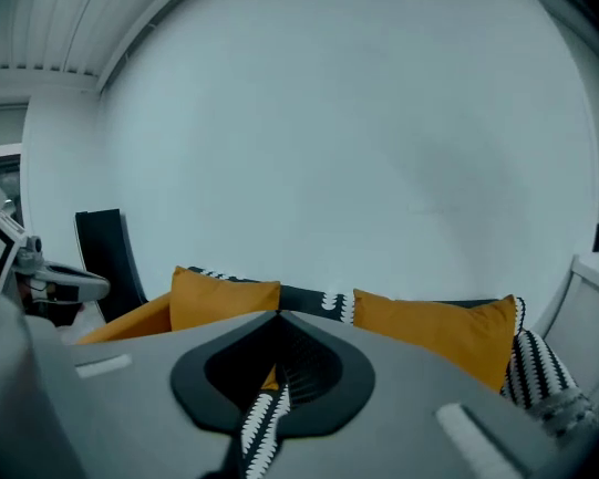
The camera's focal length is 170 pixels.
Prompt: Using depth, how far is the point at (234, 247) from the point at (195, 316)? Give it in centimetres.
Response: 34.2 cm

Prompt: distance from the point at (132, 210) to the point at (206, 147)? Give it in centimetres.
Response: 102.9 cm

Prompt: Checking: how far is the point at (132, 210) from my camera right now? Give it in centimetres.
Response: 100.0 cm

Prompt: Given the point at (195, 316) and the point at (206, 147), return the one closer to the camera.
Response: the point at (195, 316)

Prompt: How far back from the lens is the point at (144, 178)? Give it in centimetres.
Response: 86.8 cm

